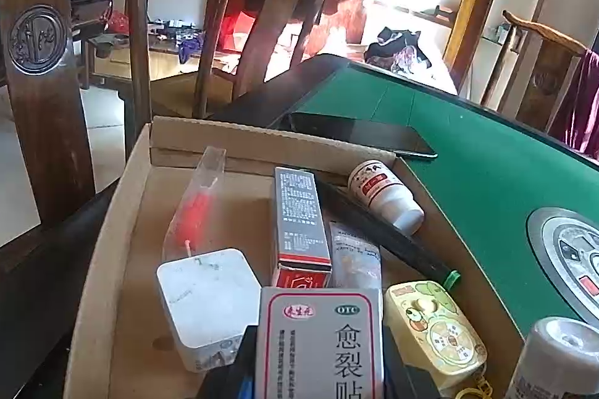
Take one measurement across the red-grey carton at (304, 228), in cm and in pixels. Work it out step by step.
Physical size ≈ 2.9 cm
Endpoints: (275, 228), (325, 228)
Size in pixels = 325 - 275 = 50 px
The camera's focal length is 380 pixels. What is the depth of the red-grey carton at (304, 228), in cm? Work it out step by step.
Distance = focal length × physical size / size in pixels = 380 × 2.9 / 50 = 22.0 cm
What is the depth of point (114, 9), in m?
2.19
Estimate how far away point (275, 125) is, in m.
0.39
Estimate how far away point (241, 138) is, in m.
0.27
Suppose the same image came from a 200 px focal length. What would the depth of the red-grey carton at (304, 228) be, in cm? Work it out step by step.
Distance = focal length × physical size / size in pixels = 200 × 2.9 / 50 = 11.6 cm
